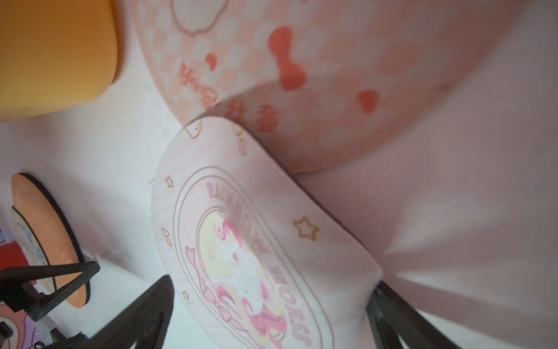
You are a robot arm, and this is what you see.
**Question:** Tell me the along-axis distance from the gripper's tips to the orange coaster at (39,217). Tell me briefly.
**Answer:** About 17.4 cm.

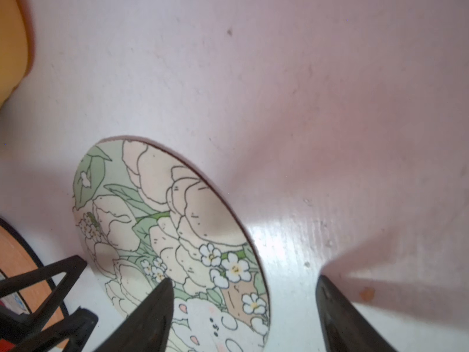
**Question:** Tell me the along-axis distance from the gripper's tips to the tulip-print coaster at (159,226). Tell me briefly.
**Answer:** About 3.9 cm.

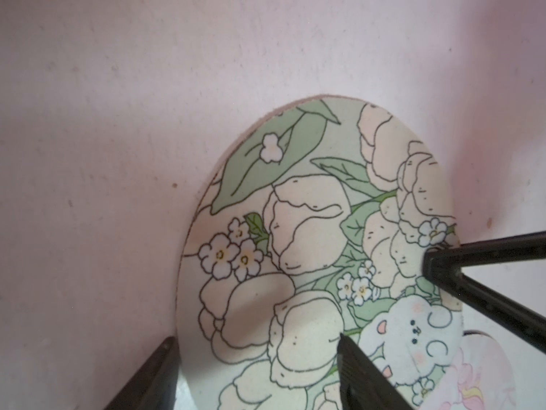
**Question:** Tell me the along-axis distance from the gripper's tips to the floral coaster at (325,209). Tell me briefly.
**Answer:** About 4.3 cm.

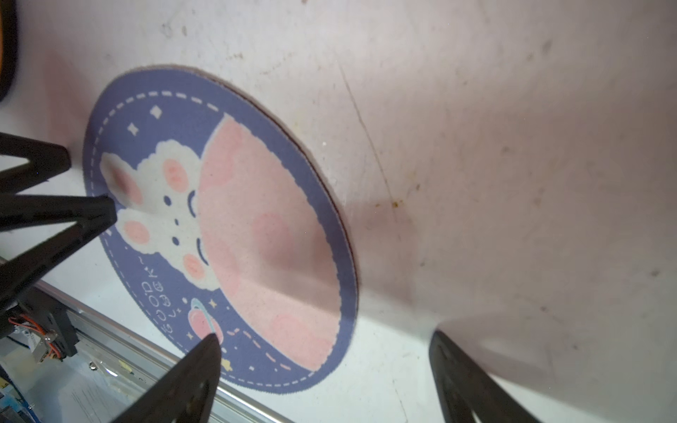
**Question:** Tell me the along-axis distance from the gripper's tips to the coaster at (226,245). Tell me briefly.
**Answer:** About 3.9 cm.

